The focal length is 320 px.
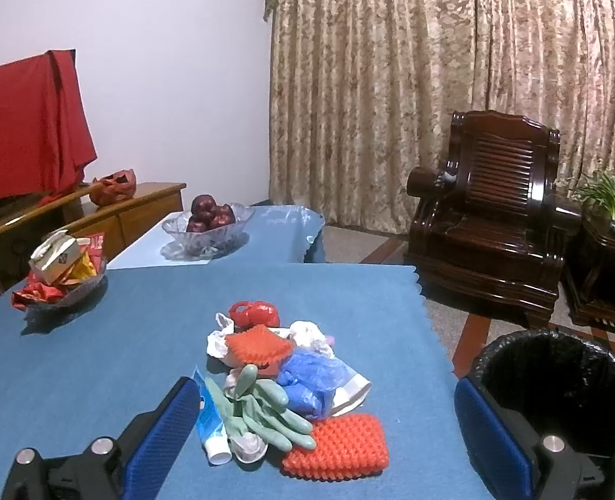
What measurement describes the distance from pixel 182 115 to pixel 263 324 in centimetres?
191.6

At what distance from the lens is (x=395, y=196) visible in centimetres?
227.0

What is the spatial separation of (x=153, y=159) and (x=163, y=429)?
6.777 feet

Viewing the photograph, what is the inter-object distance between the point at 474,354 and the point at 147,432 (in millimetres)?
1278

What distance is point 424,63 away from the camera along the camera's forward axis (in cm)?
179.6

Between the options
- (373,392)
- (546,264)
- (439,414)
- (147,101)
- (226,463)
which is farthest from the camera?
(147,101)

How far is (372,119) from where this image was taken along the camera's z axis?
2.171m

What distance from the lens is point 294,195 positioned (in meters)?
2.730

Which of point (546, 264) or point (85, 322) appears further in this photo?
point (546, 264)

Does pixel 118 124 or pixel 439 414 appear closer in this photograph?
pixel 439 414

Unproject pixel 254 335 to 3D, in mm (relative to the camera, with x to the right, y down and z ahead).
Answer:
(-71, 112, 407)

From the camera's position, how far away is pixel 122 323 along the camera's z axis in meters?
0.548

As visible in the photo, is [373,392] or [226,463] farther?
[373,392]

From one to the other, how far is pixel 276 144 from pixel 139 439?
9.149 ft

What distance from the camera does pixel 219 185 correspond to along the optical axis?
7.634ft

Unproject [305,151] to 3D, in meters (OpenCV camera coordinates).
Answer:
(-0.019, -0.812, 2.541)

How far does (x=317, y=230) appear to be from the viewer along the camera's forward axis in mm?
1205

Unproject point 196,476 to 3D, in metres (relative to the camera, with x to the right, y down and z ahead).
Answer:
(-0.128, 0.243, 0.268)

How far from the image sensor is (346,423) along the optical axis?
0.299 meters

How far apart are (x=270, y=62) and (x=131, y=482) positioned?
295.1 centimetres

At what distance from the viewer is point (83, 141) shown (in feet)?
3.659

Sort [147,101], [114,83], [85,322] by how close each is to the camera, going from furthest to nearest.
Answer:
1. [147,101]
2. [114,83]
3. [85,322]

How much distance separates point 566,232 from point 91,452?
4.826 feet
